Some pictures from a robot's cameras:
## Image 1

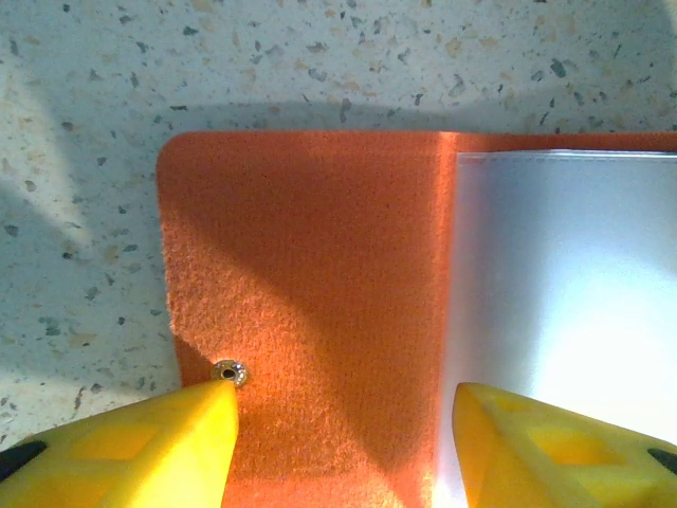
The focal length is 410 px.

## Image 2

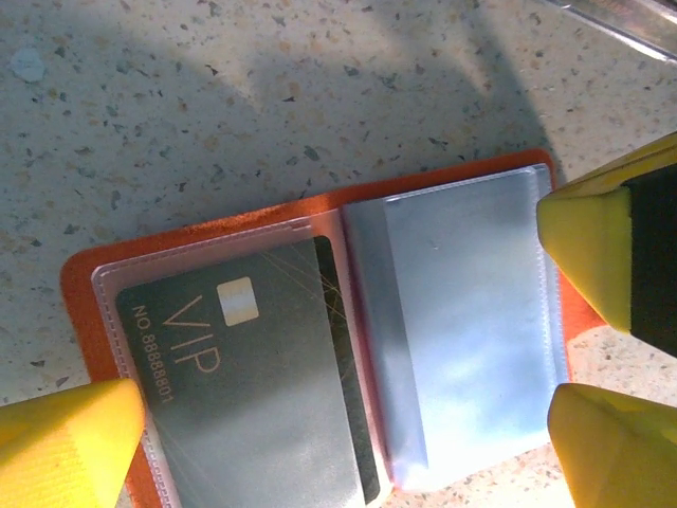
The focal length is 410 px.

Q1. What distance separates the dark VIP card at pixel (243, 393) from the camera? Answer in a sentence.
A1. The distance from the camera to the dark VIP card at pixel (243, 393) comes out to 106 millimetres.

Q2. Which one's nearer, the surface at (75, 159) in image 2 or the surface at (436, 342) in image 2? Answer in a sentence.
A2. In the depth comparison of the surface at (75, 159) in image 2 and the surface at (436, 342) in image 2, the closer one is the surface at (75, 159) in image 2.

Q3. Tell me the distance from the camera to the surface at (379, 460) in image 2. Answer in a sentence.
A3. The photo places the surface at (379, 460) in image 2 at a depth of 127 millimetres.

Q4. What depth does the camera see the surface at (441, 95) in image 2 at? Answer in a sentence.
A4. From the lens, the surface at (441, 95) in image 2 is about 126 millimetres away.

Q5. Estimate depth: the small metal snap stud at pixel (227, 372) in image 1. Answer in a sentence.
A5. The range from the camera to the small metal snap stud at pixel (227, 372) in image 1 is 89 millimetres.

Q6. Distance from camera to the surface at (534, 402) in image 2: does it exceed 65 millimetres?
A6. yes

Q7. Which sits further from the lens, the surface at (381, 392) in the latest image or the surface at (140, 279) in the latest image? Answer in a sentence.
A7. Out of the surface at (140, 279) in the latest image and the surface at (381, 392) in the latest image, the one further from the camera is the surface at (381, 392) in the latest image.

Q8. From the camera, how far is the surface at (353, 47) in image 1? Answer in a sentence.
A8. The scene depth at the surface at (353, 47) in image 1 is 89 millimetres.

